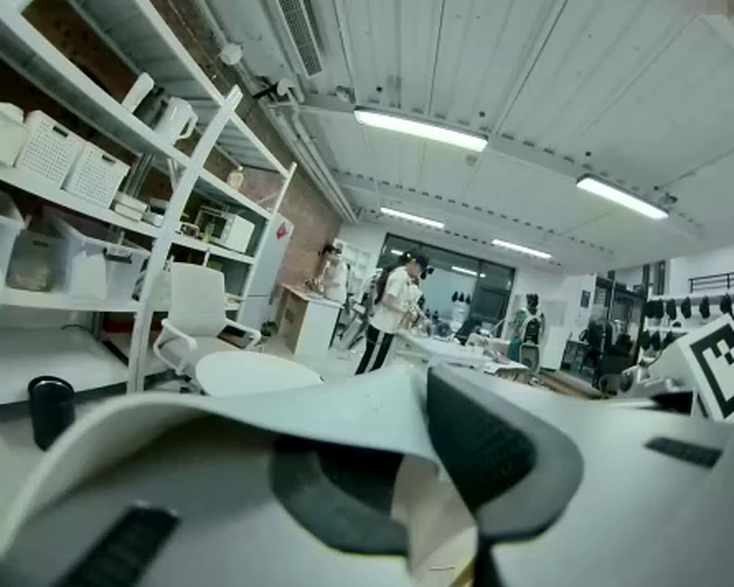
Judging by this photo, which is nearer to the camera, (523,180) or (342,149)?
(523,180)

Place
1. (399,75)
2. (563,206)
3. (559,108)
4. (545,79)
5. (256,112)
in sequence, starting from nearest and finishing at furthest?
(545,79), (559,108), (399,75), (256,112), (563,206)

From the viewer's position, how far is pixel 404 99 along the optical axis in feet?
6.246

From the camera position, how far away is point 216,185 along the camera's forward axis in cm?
146.7

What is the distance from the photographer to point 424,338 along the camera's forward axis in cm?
218.1

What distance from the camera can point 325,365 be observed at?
3136 mm

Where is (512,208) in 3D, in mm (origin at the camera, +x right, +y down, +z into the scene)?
(2241, -1291, 3254)

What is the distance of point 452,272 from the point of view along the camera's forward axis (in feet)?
14.885

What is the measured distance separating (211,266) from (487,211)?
3934mm

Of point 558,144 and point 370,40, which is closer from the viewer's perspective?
point 370,40

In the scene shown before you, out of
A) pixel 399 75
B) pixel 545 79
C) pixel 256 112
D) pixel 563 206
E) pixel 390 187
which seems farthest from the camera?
pixel 390 187

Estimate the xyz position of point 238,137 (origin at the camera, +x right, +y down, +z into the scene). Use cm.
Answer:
(-104.2, -114.1, 161.9)

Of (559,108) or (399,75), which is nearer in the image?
(559,108)

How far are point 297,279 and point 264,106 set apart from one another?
118.86 inches

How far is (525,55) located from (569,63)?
1.068ft

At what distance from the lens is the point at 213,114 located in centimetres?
134.6

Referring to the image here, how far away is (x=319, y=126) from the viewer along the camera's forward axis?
2.847 m

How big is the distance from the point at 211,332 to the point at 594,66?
319.6 centimetres

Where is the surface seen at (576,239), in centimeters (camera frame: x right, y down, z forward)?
(371.9, -85.2, 337.4)

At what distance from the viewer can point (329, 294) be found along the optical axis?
367.1cm

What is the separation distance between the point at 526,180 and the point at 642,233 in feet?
7.021

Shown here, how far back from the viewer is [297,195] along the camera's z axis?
3650 millimetres

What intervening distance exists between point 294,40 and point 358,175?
282.5 centimetres
